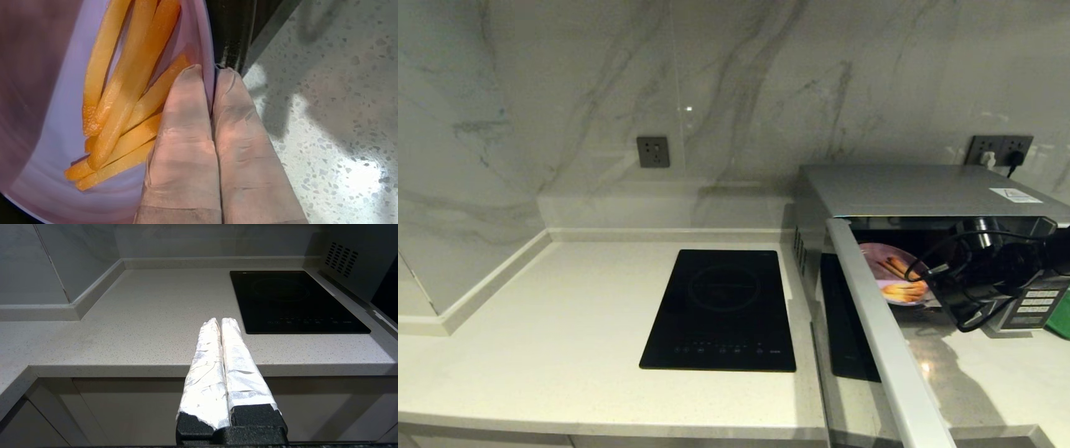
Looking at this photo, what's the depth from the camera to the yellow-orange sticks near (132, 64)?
0.151 m
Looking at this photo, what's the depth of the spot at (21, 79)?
0.202 m
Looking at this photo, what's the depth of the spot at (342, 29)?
0.172 m
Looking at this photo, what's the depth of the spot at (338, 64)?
0.179 m
